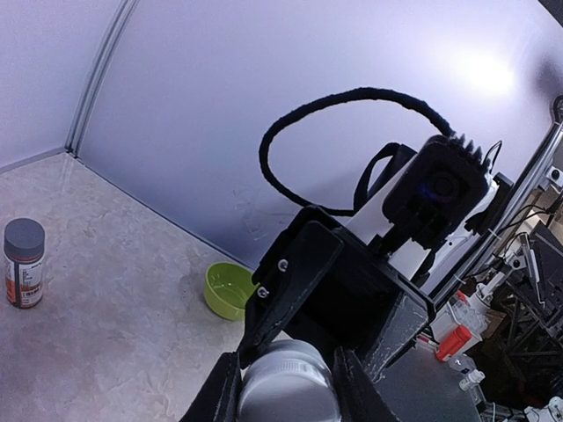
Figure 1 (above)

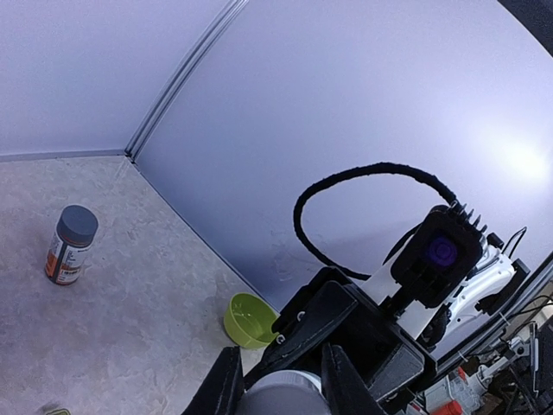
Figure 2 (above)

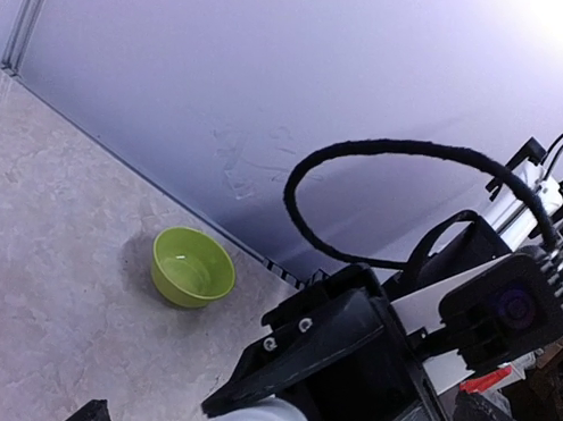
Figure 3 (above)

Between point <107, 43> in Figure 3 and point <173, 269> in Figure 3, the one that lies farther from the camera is point <107, 43> in Figure 3.
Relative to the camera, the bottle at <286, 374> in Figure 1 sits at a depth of 7.3 centimeters.
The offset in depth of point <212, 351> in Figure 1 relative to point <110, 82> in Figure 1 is -20.7 centimeters.
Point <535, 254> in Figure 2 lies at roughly 55.7 centimeters from the camera.
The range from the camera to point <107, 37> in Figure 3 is 61.2 centimeters.
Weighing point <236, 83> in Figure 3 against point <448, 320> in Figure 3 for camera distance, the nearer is point <448, 320> in Figure 3.
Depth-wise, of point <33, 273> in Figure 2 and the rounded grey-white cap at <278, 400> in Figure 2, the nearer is the rounded grey-white cap at <278, 400> in Figure 2.
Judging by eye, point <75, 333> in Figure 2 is 30.8 centimeters from the camera.
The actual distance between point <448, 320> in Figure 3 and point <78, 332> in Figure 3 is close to 37.1 centimeters.
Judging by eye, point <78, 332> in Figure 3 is 37.3 centimeters from the camera.
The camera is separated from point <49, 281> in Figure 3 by 39.1 centimeters.
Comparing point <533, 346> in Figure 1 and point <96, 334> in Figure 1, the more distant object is point <533, 346> in Figure 1.
